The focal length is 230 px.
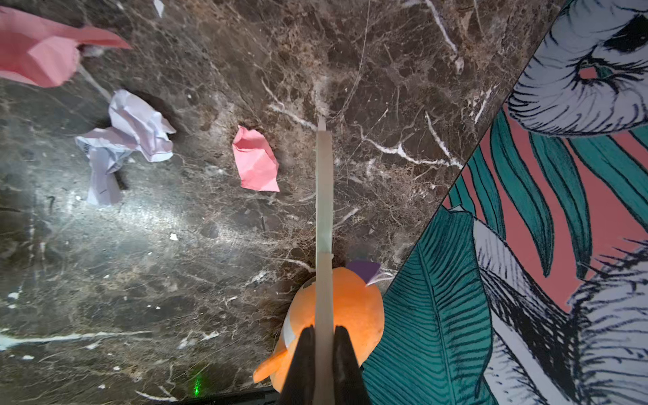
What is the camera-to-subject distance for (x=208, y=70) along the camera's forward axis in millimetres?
164

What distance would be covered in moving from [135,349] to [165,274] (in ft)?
0.310

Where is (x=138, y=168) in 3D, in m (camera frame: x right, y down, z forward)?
(-0.139, -0.030, 0.172)

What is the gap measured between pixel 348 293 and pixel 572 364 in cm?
26.3

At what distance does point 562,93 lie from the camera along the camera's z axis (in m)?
0.313

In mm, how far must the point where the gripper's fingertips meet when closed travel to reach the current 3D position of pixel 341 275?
160

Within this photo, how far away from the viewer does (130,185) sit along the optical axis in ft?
0.574

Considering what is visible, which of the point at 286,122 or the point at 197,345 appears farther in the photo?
the point at 197,345

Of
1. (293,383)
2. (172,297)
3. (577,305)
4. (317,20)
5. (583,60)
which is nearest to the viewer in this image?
(293,383)

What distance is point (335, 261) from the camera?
30.1cm

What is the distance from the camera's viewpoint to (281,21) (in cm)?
16.9

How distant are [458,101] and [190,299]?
36.6cm

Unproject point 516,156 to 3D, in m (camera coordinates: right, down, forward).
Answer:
(0.292, -0.076, 0.340)

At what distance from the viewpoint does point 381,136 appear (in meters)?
0.247

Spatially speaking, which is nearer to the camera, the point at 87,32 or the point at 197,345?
the point at 87,32

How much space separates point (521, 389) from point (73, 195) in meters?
0.490

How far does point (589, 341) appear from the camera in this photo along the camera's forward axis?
0.246m

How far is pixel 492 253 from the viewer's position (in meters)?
0.335

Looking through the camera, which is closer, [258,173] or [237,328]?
[258,173]

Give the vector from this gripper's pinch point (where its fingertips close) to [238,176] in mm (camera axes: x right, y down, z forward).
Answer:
(-74, -79, 111)

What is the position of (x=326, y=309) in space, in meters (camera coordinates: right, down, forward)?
(0.002, 0.035, 0.085)

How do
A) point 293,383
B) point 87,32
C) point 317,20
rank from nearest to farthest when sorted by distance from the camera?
point 293,383 < point 87,32 < point 317,20

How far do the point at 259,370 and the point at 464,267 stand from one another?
32.5cm

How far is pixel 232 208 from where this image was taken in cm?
21.5

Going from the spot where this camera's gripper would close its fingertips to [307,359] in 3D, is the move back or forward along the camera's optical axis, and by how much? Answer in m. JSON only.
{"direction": "back", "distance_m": 0.022}

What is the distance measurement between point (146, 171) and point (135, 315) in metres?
0.139

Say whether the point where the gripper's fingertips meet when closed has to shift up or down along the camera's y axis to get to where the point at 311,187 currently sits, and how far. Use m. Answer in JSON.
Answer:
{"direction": "up", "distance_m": 0.073}
